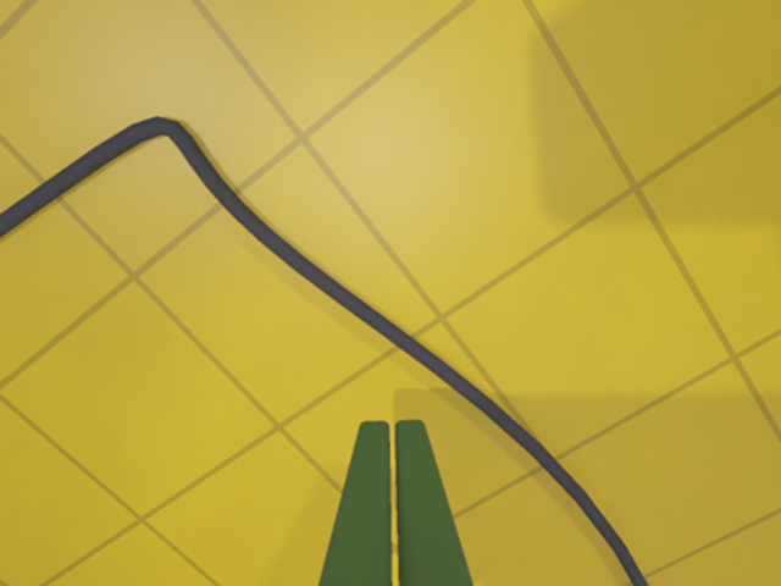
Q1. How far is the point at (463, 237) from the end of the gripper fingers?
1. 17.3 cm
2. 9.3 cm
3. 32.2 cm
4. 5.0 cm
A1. 4

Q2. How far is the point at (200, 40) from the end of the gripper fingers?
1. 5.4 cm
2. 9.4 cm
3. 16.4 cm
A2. 2

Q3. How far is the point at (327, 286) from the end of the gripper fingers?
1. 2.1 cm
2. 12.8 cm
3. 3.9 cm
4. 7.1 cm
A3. 3

